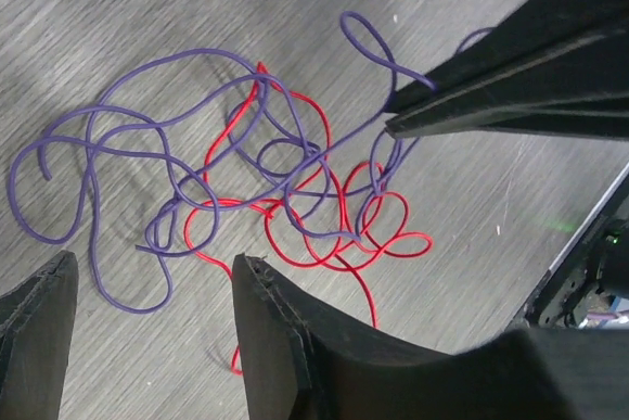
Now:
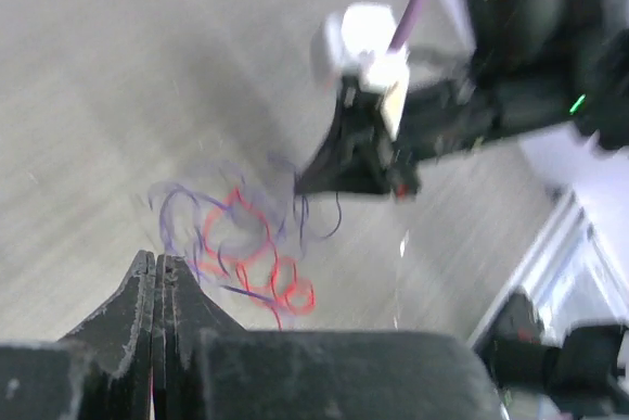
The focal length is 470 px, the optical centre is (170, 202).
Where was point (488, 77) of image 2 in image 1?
moved
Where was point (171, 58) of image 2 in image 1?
out of view
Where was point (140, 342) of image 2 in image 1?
on the gripper
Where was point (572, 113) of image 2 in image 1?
moved
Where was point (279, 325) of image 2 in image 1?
[346, 273]
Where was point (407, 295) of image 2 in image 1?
[520, 189]
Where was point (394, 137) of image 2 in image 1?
out of view
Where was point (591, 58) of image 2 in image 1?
moved
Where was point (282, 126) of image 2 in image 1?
out of view
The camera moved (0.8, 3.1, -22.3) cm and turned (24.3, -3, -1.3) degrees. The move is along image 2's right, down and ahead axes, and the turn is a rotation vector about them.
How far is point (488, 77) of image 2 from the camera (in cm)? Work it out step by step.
Same point in image 1: it moved, so can't triangulate
Depth ≈ 29.5 cm
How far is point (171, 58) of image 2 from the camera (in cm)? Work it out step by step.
Same point in image 1: out of view, so can't triangulate
Depth ≈ 43.7 cm
